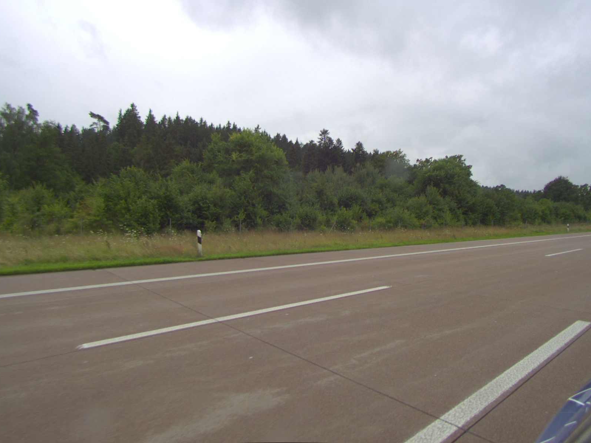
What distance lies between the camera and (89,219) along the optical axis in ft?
78.7

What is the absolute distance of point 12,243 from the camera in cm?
1683

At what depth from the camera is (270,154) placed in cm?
3536

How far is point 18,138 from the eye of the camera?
59123 millimetres

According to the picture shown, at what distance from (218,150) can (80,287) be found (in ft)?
106

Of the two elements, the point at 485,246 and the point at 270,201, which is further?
the point at 270,201

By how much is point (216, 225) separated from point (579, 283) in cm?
2523

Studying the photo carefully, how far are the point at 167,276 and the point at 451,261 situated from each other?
9.50m

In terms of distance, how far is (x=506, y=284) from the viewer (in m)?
8.45

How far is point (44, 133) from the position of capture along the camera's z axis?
62550mm

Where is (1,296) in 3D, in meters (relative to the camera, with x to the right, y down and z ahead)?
(-5.40, 1.32, 6.60)

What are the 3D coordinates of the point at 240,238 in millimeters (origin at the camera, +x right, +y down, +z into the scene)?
(-3724, 1108, 24630)

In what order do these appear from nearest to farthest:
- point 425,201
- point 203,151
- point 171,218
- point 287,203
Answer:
point 171,218 → point 287,203 → point 203,151 → point 425,201

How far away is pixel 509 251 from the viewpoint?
1704 cm

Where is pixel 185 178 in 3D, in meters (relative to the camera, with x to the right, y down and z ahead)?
(-11.41, -4.30, 37.67)

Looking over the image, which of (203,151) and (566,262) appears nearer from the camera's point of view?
(566,262)

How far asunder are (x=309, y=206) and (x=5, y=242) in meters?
24.1

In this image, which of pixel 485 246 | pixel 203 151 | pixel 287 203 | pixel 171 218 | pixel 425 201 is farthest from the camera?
pixel 425 201

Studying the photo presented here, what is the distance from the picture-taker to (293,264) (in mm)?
11515

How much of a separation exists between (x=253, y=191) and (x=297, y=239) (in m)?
15.1

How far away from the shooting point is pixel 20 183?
200 feet

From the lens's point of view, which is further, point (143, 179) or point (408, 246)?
point (143, 179)

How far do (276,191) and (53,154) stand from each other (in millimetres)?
52972
